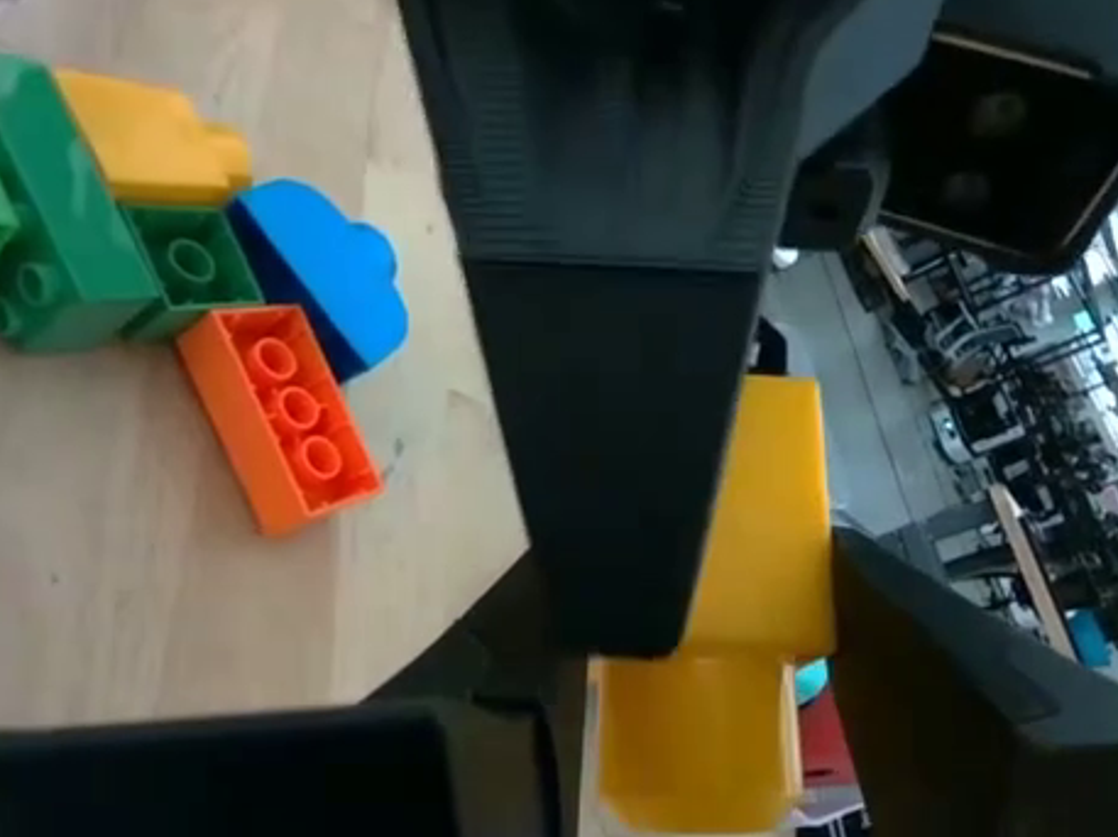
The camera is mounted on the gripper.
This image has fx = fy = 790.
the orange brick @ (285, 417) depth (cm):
22.2
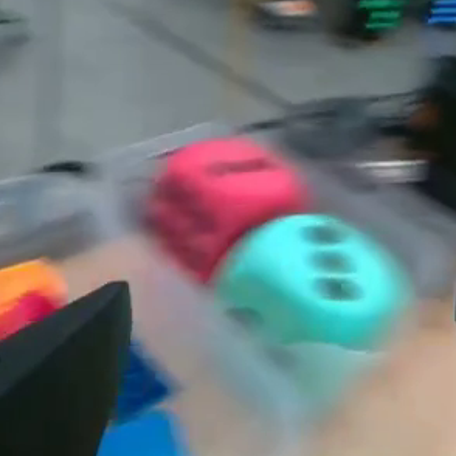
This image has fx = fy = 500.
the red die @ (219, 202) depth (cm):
30.4
